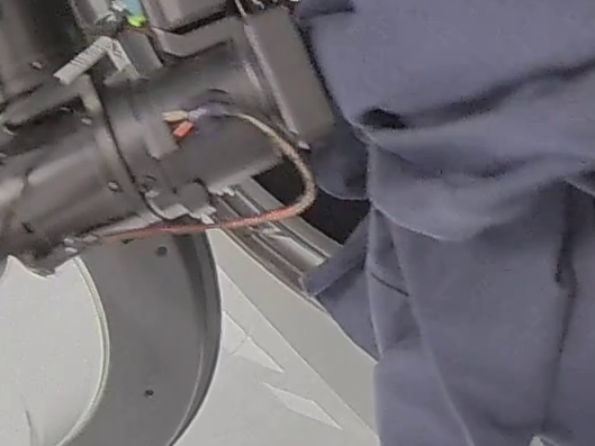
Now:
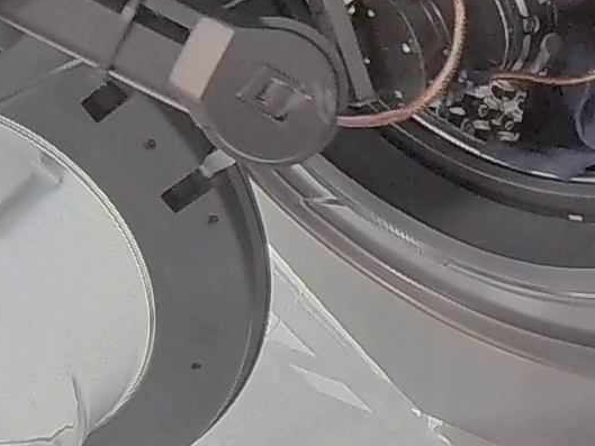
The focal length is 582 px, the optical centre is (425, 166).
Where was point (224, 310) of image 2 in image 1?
[175, 338]
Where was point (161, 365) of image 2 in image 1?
[114, 391]
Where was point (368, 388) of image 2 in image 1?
[328, 410]
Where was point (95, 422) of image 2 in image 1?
out of view
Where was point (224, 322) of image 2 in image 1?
[175, 350]
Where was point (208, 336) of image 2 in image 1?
[160, 363]
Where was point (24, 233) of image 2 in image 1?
out of view
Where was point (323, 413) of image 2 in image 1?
[284, 435]
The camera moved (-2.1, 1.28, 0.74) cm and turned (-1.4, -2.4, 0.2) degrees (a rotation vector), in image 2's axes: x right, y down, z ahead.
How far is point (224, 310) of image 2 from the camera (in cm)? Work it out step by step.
Match in image 1: (175, 338)
Lens distortion: too large to triangulate
Estimated depth ≈ 39.5 cm
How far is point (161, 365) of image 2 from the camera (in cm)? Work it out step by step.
Match in image 1: (114, 391)
Lens distortion: too large to triangulate
Estimated depth ≈ 39.2 cm
